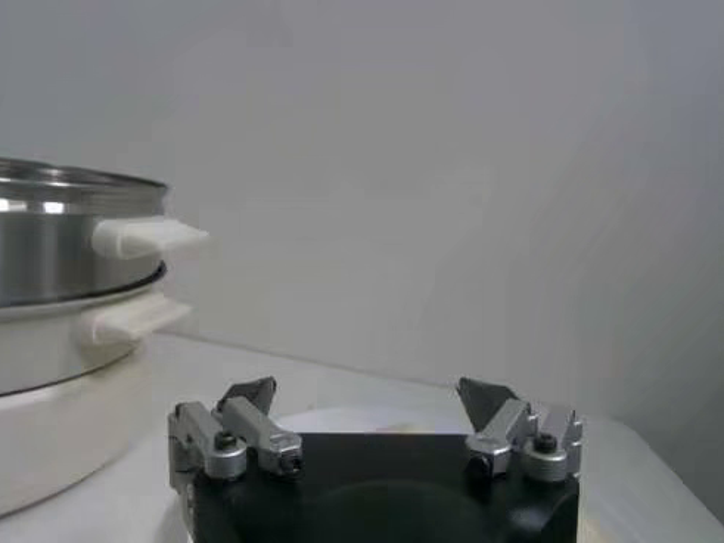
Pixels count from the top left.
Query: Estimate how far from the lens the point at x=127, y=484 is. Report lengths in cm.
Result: Along the camera's viewing axis, the point at x=127, y=484 is 35.9 cm out.
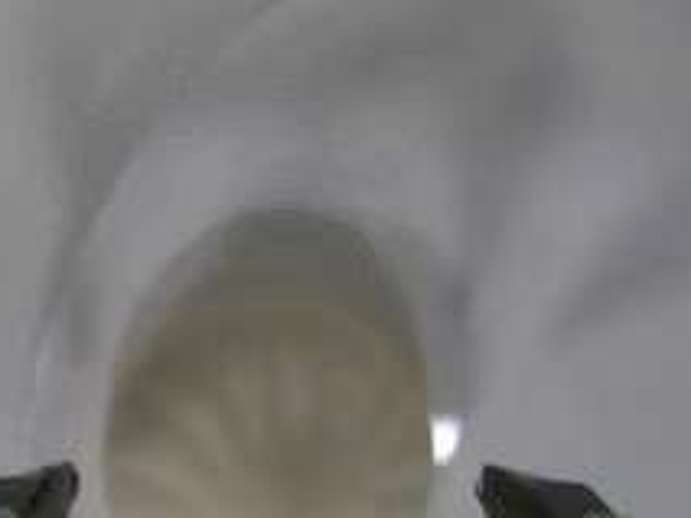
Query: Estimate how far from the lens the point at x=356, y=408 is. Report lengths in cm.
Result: Along the camera's viewing axis, the point at x=356, y=408 is 23.7 cm out.
